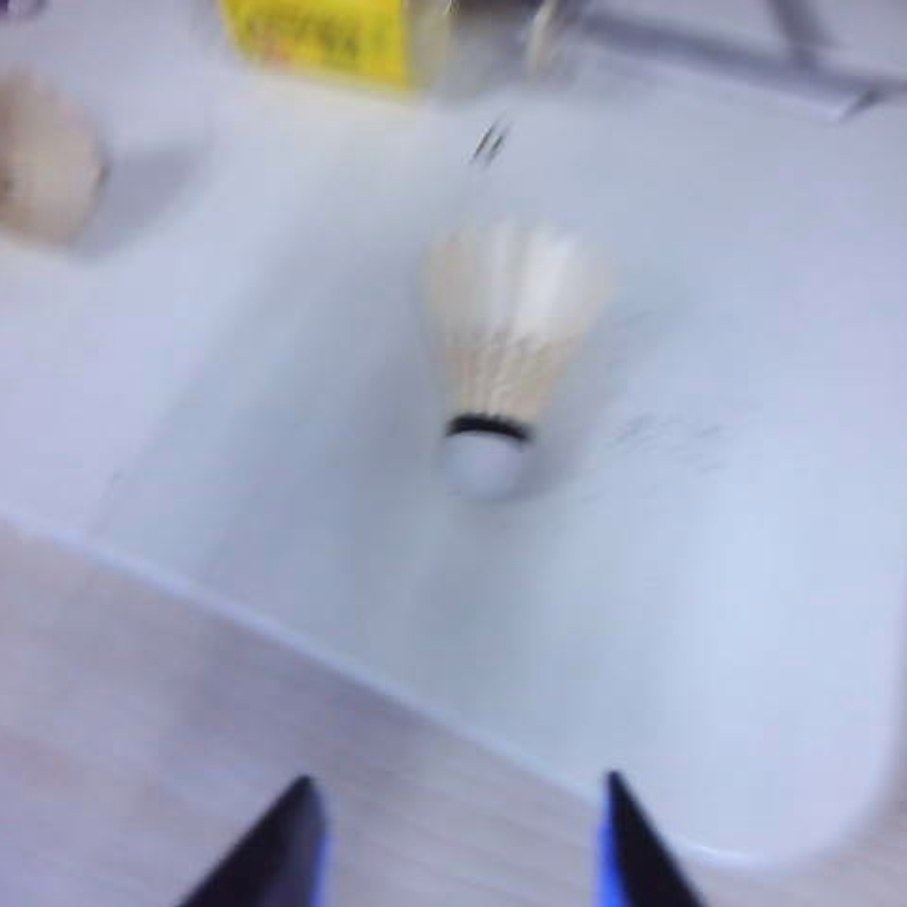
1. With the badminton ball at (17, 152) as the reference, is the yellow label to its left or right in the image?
right
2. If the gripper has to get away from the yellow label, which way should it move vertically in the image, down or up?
down
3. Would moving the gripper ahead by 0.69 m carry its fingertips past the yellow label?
Yes
